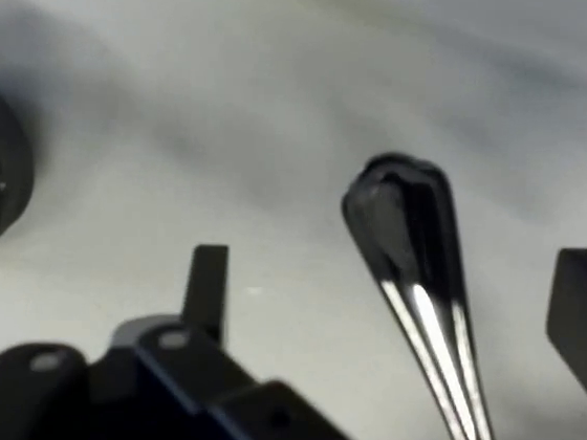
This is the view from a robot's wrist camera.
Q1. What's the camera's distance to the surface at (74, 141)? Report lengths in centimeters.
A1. 20.8 cm

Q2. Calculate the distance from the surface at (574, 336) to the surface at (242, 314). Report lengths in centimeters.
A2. 8.6 cm

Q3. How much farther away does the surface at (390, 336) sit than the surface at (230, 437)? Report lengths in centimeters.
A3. 11.6 cm

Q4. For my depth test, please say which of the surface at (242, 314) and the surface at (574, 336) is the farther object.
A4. the surface at (242, 314)

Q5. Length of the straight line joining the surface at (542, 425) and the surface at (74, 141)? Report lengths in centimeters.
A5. 14.6 cm

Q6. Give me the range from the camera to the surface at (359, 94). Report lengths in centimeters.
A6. 20.5 cm

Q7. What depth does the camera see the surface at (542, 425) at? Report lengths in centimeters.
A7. 20.6 cm

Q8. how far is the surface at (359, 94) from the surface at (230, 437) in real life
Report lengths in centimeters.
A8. 13.1 cm

